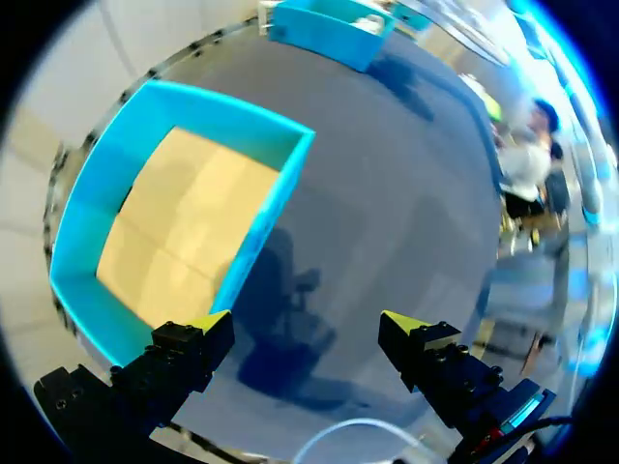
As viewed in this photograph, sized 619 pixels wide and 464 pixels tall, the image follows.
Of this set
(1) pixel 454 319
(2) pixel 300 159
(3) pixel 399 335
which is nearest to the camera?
(3) pixel 399 335

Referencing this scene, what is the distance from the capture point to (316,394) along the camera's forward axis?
0.307 meters

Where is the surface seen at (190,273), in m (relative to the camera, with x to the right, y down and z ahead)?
(-0.191, 0.059, 0.290)

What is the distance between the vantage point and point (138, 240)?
0.273 meters

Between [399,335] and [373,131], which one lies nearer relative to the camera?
[399,335]

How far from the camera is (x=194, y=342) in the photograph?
0.067m

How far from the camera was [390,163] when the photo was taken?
392 mm

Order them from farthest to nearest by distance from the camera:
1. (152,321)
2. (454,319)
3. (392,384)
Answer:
(454,319) → (392,384) → (152,321)

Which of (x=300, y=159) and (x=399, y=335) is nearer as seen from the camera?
(x=399, y=335)

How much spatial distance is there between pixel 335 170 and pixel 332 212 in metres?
0.081

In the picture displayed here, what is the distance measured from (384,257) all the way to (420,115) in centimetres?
43.3

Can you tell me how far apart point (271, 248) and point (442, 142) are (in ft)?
1.785

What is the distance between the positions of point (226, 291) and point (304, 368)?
238mm

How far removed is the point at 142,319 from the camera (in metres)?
0.256

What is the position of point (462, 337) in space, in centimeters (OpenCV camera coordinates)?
(42.1, 27.5, 38.5)

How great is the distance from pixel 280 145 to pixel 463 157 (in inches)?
22.67

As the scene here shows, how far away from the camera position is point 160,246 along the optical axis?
28.2 centimetres

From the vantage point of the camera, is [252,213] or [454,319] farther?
[454,319]

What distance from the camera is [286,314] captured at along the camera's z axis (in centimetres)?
31.7

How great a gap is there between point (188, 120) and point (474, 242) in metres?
0.719

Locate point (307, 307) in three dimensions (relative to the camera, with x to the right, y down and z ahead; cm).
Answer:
(-0.1, 11.8, 32.4)

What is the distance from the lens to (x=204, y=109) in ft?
0.747

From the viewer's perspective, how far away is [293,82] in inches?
14.83
